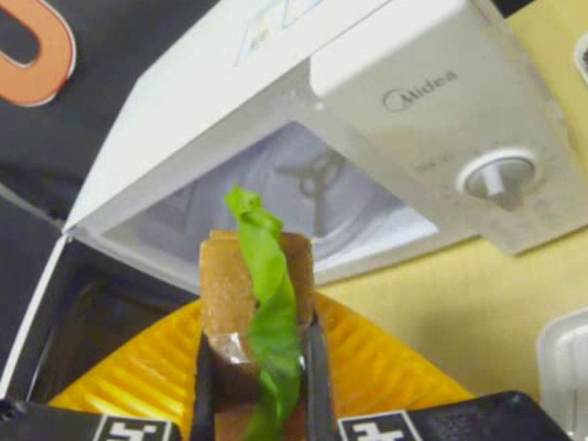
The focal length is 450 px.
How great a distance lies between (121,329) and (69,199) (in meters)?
0.755

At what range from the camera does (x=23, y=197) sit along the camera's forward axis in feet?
3.475

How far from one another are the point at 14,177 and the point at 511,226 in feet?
3.710

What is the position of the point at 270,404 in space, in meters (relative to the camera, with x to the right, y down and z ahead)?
(-0.005, 0.059, 0.113)

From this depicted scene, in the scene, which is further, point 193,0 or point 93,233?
point 193,0

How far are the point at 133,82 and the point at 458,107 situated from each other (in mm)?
657

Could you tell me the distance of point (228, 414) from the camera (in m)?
0.114

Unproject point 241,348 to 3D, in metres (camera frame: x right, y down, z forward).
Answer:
(-0.013, 0.041, 0.117)

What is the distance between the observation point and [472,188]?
240 millimetres

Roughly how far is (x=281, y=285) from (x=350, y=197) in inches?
13.28

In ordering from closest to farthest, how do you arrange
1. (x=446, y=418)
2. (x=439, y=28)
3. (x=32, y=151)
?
1. (x=446, y=418)
2. (x=439, y=28)
3. (x=32, y=151)

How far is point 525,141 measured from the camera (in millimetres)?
208

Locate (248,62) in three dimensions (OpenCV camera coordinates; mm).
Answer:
(-28, -113, 261)

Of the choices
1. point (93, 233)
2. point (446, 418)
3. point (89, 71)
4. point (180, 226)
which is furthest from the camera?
point (89, 71)

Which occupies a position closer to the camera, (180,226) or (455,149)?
(455,149)

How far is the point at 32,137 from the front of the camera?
33.42 inches

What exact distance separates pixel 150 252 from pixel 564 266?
0.385 meters

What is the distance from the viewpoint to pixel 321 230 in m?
0.459

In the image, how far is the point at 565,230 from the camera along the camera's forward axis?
286 mm

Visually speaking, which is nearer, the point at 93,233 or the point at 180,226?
the point at 93,233

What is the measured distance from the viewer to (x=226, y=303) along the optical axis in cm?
12.4

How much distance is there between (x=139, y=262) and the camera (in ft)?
1.439

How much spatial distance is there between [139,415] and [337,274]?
1.223 ft
